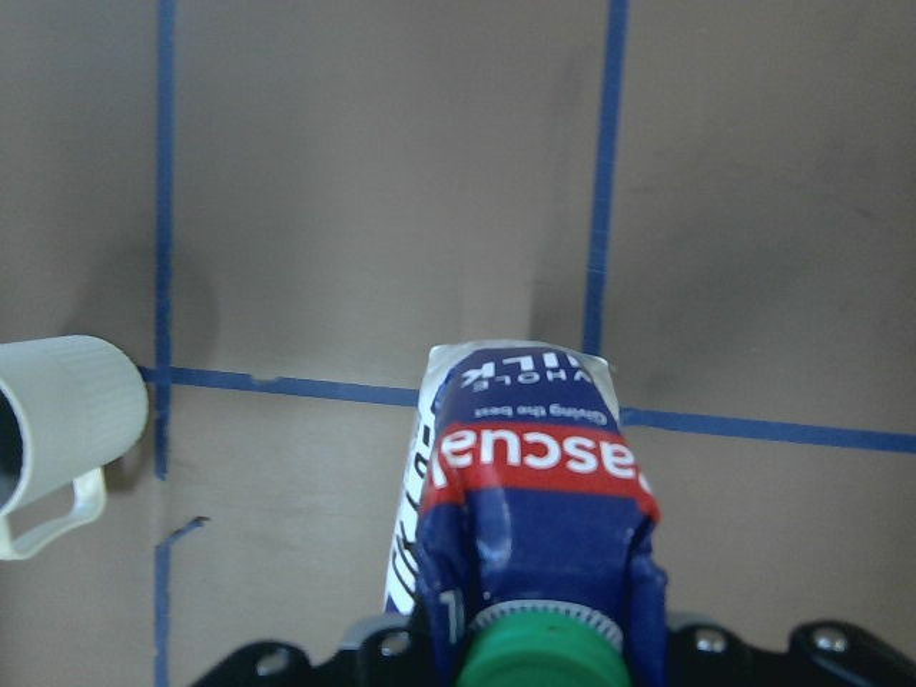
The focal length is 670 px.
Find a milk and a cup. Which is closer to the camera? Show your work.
Milk: at (531, 487), depth ≈ 13.0 cm
Cup: at (56, 417), depth ≈ 31.1 cm
Compare the depths: 13.0 < 31.1
Closer: milk
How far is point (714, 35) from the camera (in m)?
0.327
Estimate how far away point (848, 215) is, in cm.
33.0
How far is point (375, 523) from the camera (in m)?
0.381
